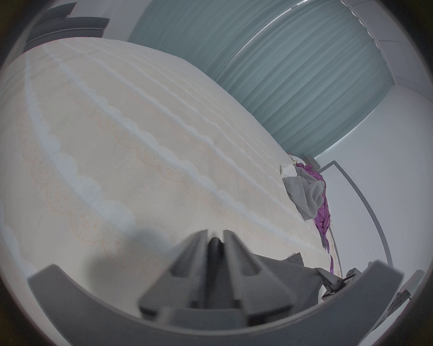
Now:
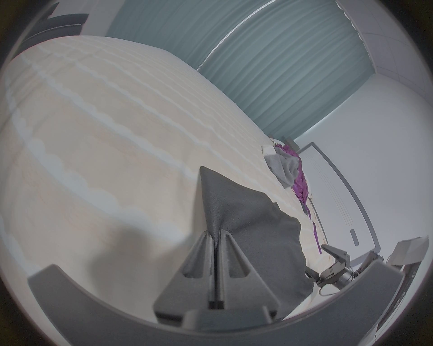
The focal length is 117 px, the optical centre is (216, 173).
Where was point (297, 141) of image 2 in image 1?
[317, 159]
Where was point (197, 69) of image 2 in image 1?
[214, 79]
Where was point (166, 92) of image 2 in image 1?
[155, 91]
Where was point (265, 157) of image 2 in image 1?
[284, 179]
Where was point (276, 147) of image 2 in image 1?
[297, 166]
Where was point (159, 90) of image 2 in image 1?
[144, 89]
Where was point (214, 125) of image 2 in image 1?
[216, 136]
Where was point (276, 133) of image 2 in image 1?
[295, 150]
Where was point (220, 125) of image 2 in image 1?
[227, 136]
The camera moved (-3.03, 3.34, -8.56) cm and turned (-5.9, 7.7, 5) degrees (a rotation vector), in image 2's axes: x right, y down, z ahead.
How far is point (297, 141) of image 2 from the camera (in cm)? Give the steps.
In image 1: (317, 159)
Lens distortion: too large to triangulate
Depth by eye ≈ 155.8 cm
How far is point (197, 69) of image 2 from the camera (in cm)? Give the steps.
In image 1: (214, 79)
Lens distortion: too large to triangulate
Depth by eye ≈ 110.2 cm
